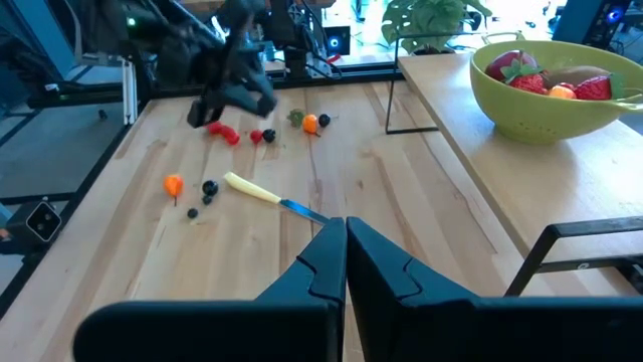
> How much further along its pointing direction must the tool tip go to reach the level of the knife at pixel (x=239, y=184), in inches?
15
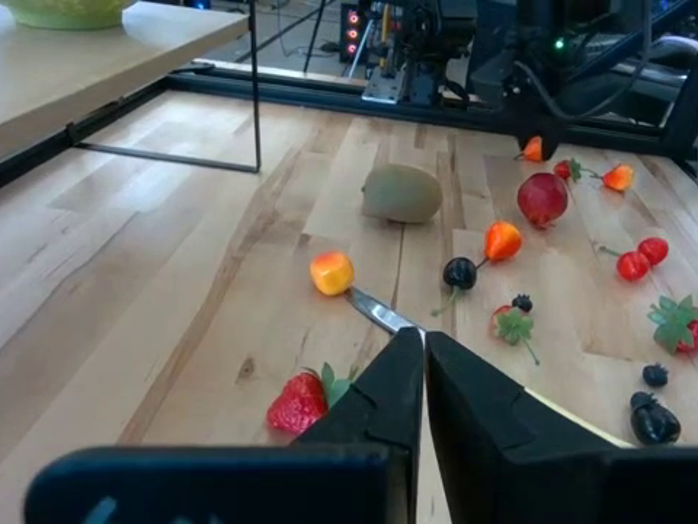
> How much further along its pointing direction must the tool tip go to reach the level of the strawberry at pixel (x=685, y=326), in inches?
8
